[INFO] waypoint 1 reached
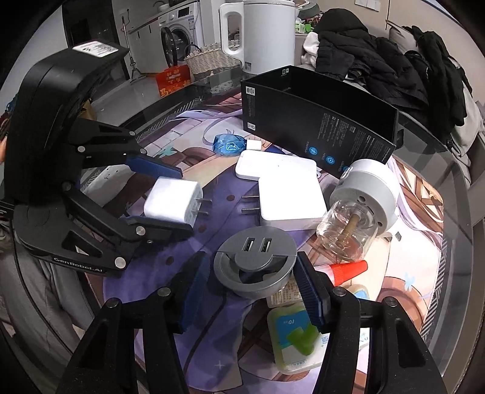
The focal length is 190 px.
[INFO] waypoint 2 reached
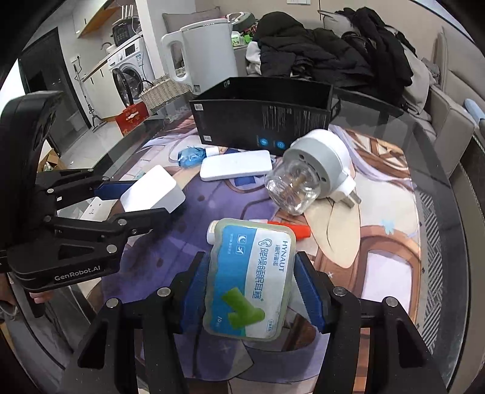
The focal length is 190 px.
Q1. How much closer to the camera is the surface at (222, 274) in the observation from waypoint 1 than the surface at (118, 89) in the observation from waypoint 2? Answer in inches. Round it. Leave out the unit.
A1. 40

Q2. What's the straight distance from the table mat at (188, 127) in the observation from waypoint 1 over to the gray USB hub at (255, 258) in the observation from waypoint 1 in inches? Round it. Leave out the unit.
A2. 9

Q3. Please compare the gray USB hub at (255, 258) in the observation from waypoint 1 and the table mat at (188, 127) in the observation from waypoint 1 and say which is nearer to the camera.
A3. gray USB hub

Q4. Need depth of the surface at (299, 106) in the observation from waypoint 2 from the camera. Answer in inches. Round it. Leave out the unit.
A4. 6

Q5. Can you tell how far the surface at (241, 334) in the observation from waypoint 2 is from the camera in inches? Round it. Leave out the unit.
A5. 3

